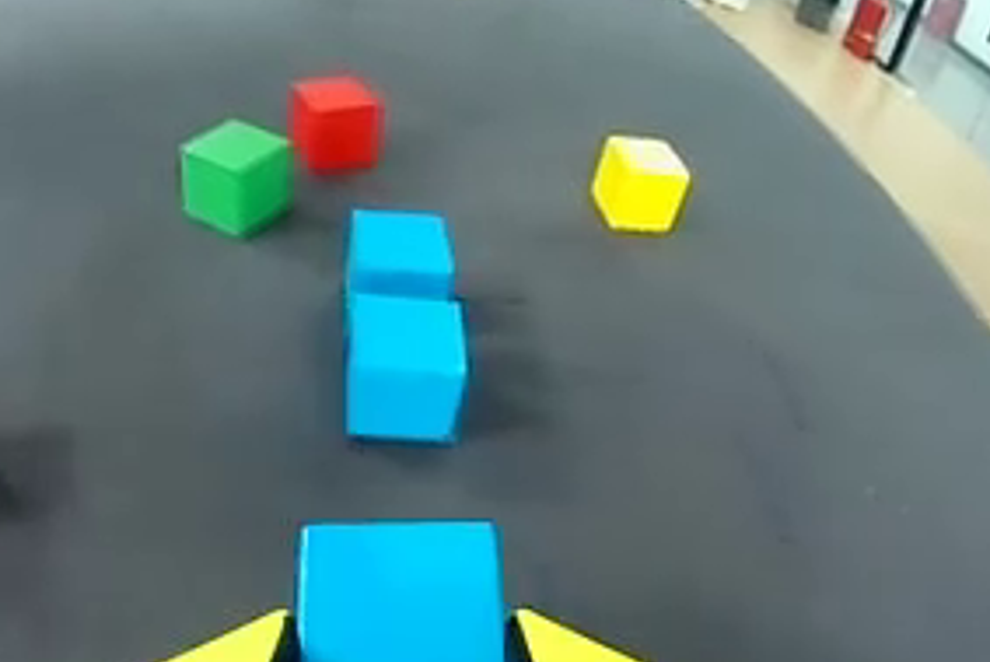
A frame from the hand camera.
The green cube seen at x=232, y=166 width? Tell me briefly.
Probably around 0.042m.

If you measured from the camera, would the yellow cube seen at x=641, y=176 or the green cube seen at x=232, y=166 be closer? Answer in a sentence.
The green cube is nearer the lens.

